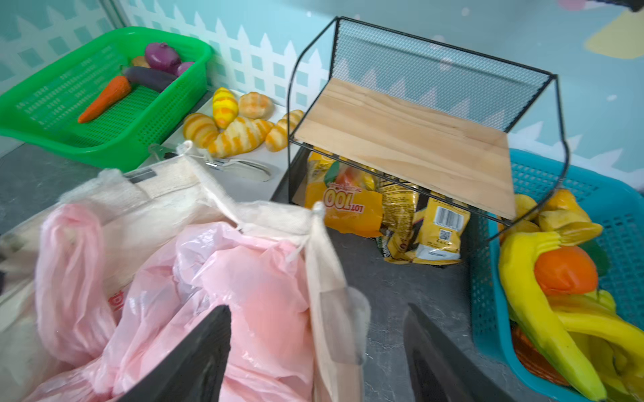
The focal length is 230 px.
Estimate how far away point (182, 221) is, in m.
0.214
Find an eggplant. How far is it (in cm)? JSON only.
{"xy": [153, 78], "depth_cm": 52.1}
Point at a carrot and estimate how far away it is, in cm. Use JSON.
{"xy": [117, 89], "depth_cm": 54.6}
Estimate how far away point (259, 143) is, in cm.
49.7
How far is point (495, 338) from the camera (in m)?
0.275
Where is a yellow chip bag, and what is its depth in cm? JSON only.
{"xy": [340, 186], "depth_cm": 36.5}
